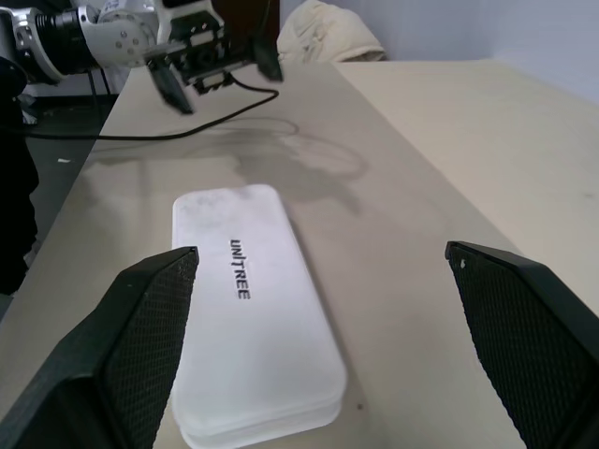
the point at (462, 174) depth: 394 mm
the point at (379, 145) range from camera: 440 mm
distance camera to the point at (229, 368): 195 mm
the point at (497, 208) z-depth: 347 mm
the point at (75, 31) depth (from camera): 337 mm
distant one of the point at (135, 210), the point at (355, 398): the point at (135, 210)
